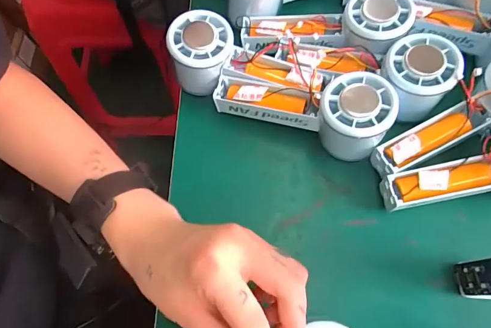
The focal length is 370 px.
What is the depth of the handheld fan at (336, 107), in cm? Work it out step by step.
Edges: (217, 109), (398, 109)
Physical size ≈ 16.1 cm
Size in pixels = 398 - 217 = 181 px
Distance = focal length · physical size / size in pixels = 370 · 16.1 / 181 = 32.9 cm
